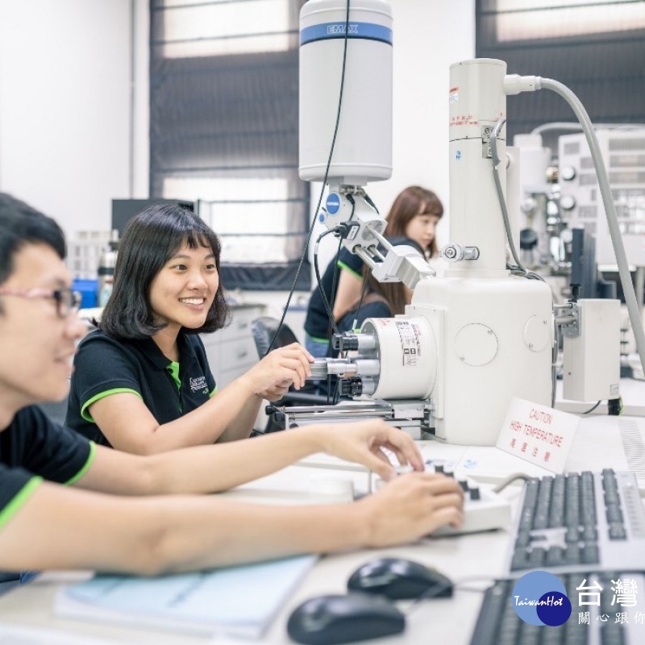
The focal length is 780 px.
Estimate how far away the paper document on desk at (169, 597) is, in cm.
73.0
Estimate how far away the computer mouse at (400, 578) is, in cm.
74.7
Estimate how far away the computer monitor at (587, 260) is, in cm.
200.2
